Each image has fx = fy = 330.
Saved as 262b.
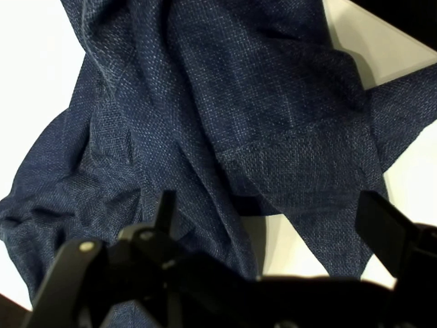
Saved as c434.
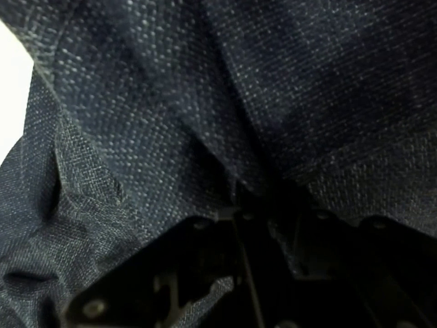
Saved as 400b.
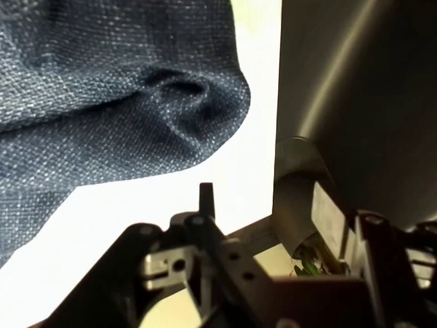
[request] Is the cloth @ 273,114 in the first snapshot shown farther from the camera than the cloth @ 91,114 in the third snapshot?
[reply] Yes.
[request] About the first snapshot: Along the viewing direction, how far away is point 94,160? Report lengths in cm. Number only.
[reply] 45.7
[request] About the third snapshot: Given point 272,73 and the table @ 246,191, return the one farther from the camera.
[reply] table @ 246,191
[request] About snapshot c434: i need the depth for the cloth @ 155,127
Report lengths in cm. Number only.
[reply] 14.7
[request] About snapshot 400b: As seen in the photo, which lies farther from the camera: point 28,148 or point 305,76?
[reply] point 305,76
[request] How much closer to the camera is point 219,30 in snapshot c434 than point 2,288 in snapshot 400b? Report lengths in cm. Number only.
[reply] 19.6
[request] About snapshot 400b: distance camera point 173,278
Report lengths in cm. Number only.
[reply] 11.8
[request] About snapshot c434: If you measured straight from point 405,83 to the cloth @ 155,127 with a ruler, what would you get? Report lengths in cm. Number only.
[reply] 12.2
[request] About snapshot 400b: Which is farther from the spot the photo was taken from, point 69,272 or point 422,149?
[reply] point 422,149
